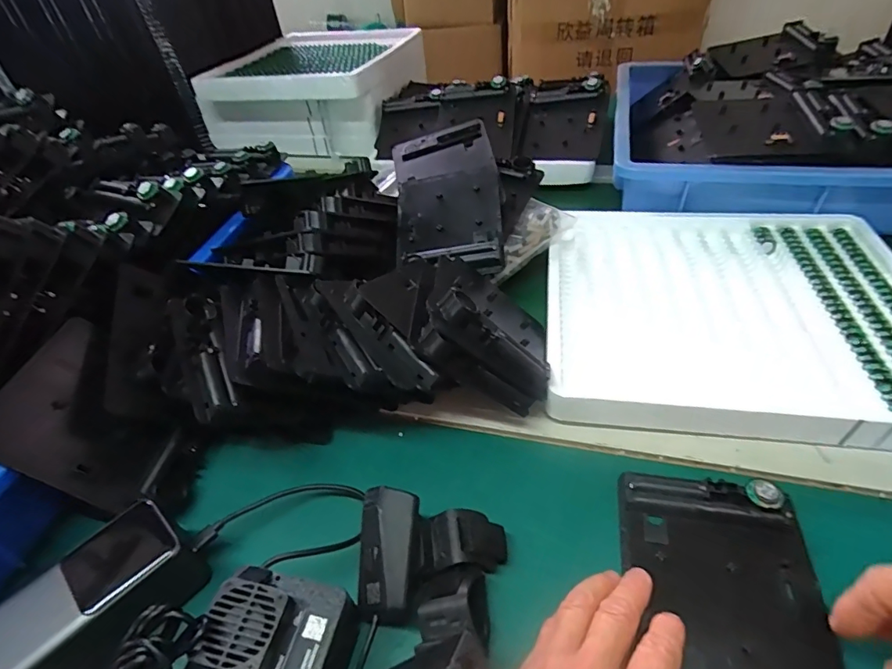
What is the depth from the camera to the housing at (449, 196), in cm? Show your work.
Edge pixels: (479, 118), (480, 271)
Physical size parallel to the image plane ≈ 16.6 cm
Size in pixels = sqrt((480 - 479)^2 + (271 - 118)^2) = 153 px
Focal length ≈ 490 px
Depth = focal length * physical size / size in pixels = 490 * 16.6 / 153 = 53.2 cm
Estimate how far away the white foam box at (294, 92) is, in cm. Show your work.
Edge pixels: (192, 87), (425, 78)
Physical size parallel to the image plane ≈ 40.7 cm
Size in pixels = sqrt((425 - 192)^2 + (87 - 78)^2) = 233 px
Depth = focal length * physical size / size in pixels = 490 * 40.7 / 233 = 85.6 cm
